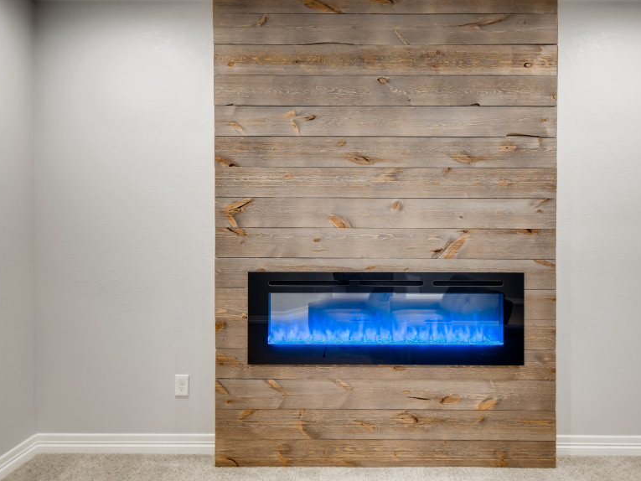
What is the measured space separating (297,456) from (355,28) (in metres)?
2.22

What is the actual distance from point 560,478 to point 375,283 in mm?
1320

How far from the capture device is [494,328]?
2.50 meters

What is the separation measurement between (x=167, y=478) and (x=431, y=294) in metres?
1.60

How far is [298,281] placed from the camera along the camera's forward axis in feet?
8.38

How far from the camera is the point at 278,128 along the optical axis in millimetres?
2547

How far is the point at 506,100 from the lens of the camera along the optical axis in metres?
2.46

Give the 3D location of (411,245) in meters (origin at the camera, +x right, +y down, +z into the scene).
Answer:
(0.47, 0.02, 2.51)

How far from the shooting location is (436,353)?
8.21 ft

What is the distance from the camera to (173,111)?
2.74 meters

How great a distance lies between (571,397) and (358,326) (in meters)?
1.27

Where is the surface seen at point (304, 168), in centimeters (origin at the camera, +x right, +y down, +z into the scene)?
(-8, -37, 255)

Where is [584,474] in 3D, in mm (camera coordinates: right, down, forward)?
(1325, 1175, 2406)

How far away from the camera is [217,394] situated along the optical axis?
2.60 m

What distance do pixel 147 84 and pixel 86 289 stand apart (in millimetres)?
1178

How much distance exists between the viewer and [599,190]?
2610mm

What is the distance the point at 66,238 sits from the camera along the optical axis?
2.78 metres

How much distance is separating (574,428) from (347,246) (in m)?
1.62
